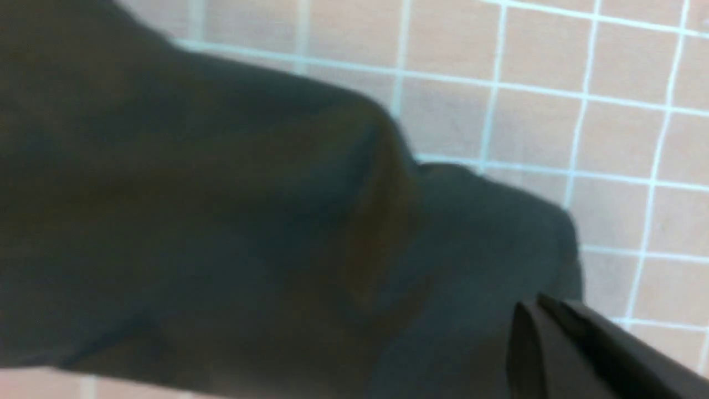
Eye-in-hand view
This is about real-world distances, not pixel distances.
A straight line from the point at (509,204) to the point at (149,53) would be 18 cm long.
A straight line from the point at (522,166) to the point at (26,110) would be 23 cm long.
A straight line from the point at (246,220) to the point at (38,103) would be 10 cm long.
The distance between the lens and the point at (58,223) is 23 cm.
